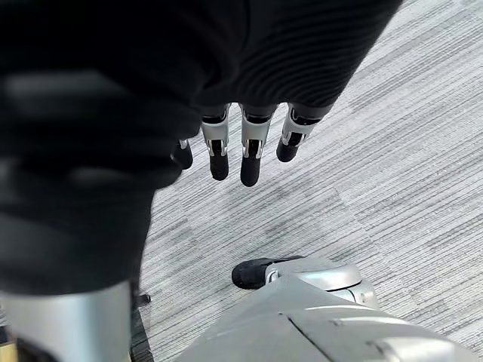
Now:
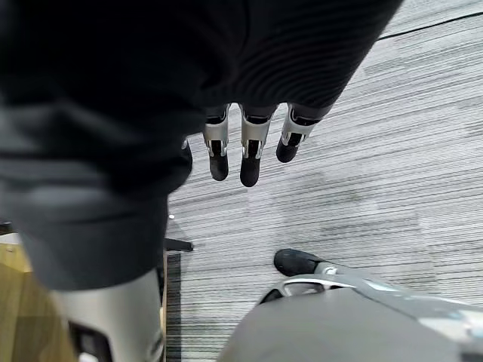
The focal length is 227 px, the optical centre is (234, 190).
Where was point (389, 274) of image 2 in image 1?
[334, 252]
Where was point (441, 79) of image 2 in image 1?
hidden
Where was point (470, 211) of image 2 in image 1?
[376, 174]
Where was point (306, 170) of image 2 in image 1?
[235, 182]
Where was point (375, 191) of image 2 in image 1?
[297, 182]
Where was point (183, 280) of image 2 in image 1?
[150, 337]
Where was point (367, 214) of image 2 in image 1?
[298, 205]
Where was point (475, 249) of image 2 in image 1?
[392, 204]
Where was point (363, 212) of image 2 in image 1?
[294, 204]
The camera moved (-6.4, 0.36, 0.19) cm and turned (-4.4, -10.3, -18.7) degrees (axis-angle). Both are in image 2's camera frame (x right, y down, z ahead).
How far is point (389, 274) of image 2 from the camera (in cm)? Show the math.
Match in image 1: (334, 252)
Lens distortion: small
Without the rotation = (334, 252) rotated by (4.4, 10.3, 18.7) degrees = (358, 276)
Disparity in x = 358 − 389 = -31 px
Pixels from centre = 358 − 234 = 124 px
Depth = (focal length × move right − pixels from centre × move ahead) / disparity = (227 × (-6.4) − 124 × 0.19) / (-31) = (-1452.8 − 23.56) / (-31) = -1476.36 / (-31) = 47.6 cm
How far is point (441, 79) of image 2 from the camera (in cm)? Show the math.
Match in image 1: hidden, so can't triangulate
Depth by eye ≈ 53.5 cm
